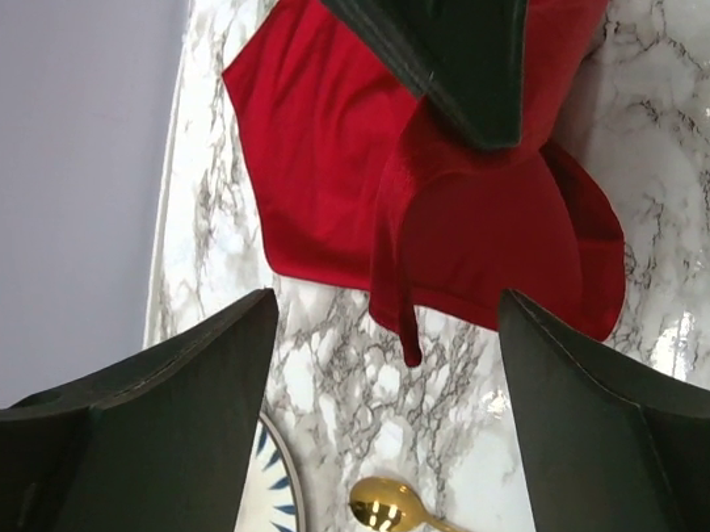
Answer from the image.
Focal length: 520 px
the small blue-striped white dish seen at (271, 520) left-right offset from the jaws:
left: 10.9 centimetres
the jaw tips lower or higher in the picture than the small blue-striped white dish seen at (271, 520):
higher
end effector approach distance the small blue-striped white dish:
1.4 centimetres
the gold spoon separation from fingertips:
26.8 centimetres
